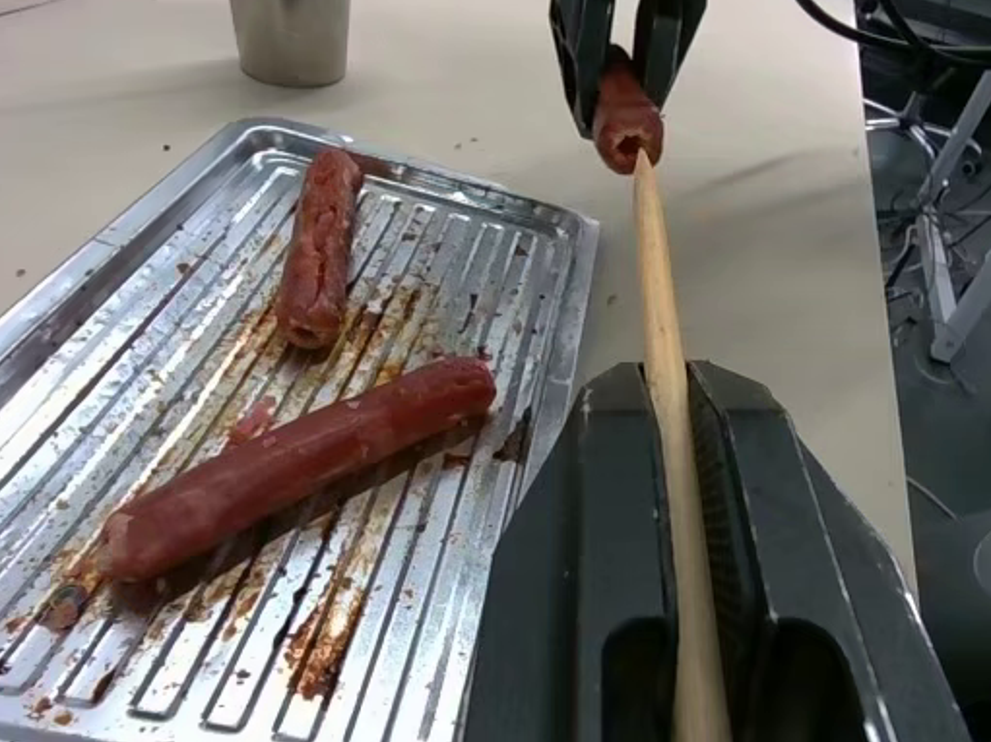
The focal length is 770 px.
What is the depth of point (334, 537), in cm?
17.2
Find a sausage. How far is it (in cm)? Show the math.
Location: (627, 115)
Opposite edges: (594, 120), (648, 98)
Size in the image = √((648 − 594)² + (120 − 98)²) = 58 px
Physical size ≈ 1.4 cm
Distance from the camera = focal length × physical size / size in the image = 770 × 1.4 / 58 = 18.6 cm
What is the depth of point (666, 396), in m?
0.092
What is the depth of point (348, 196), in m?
0.260
